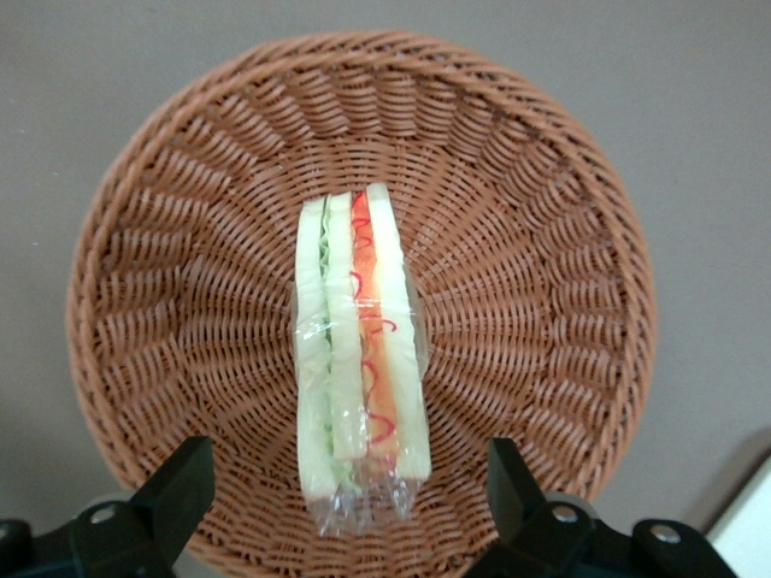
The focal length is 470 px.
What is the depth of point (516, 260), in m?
0.270
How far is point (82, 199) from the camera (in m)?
0.277
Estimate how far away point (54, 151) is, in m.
0.273
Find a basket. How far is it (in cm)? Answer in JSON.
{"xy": [525, 252], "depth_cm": 26.9}
